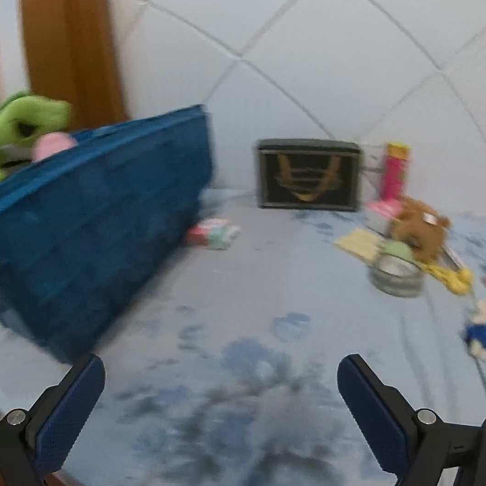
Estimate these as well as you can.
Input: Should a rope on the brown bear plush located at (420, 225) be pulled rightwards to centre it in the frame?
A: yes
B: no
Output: B: no
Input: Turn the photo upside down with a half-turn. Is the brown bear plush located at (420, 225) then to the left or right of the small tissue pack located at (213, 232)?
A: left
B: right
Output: A: left
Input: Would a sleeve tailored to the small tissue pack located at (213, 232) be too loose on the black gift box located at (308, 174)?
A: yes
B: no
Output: B: no
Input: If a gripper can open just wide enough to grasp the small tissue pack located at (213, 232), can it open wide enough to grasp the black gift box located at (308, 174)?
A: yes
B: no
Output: B: no
